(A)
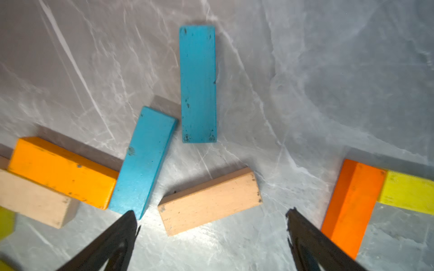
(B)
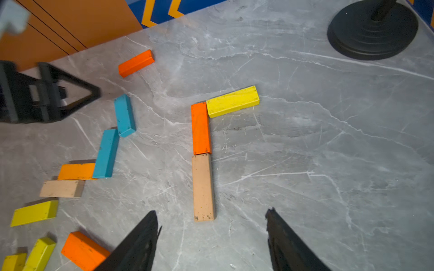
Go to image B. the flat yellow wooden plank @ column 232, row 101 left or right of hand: right
